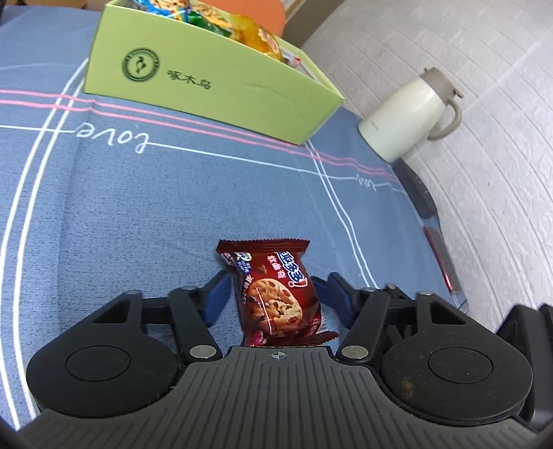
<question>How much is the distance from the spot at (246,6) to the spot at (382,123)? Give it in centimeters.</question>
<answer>My estimate is 50.9 cm.</answer>
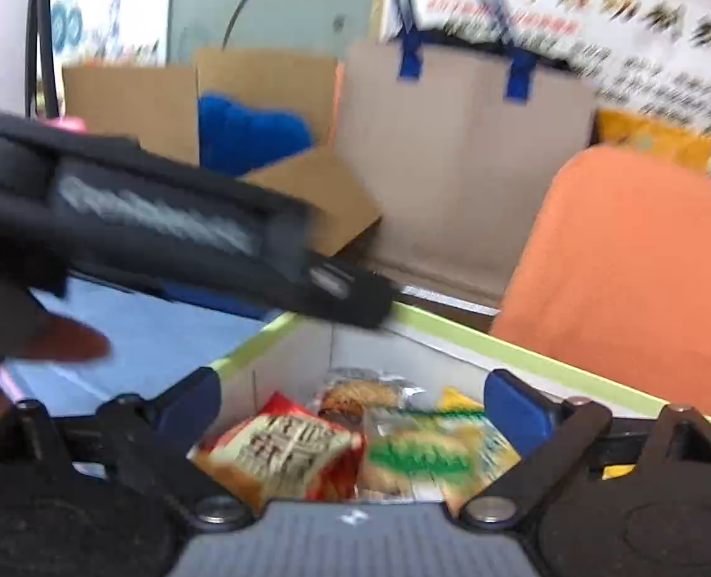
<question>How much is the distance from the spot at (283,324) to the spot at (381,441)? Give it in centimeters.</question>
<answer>My estimate is 8.5 cm.</answer>
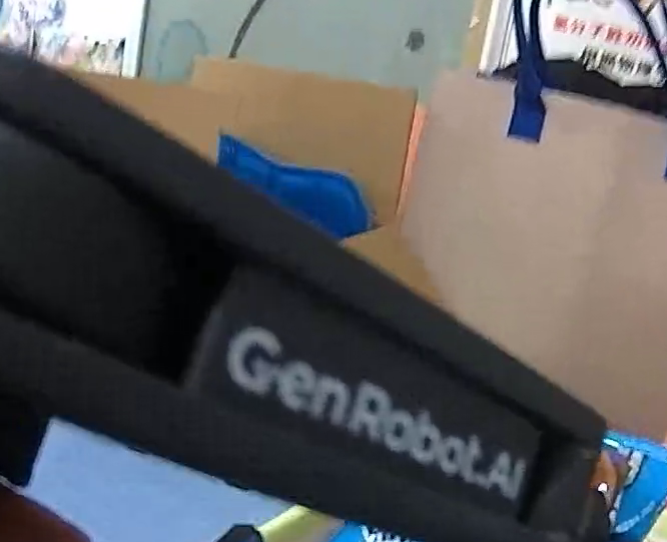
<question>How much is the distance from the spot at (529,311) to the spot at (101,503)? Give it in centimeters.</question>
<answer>My estimate is 55.6 cm.</answer>
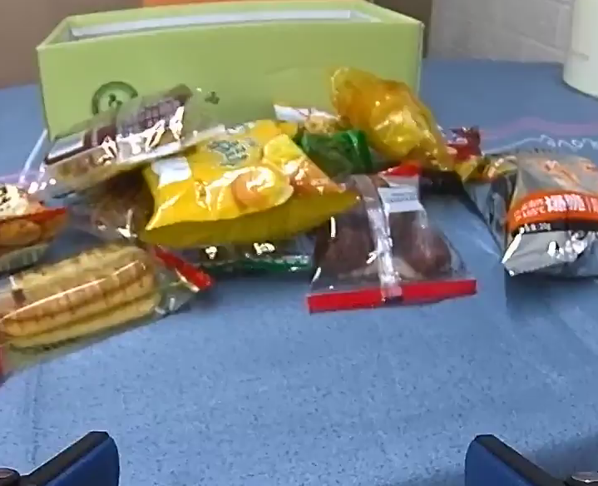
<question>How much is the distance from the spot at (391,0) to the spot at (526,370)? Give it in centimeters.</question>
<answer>My estimate is 123.4 cm.</answer>
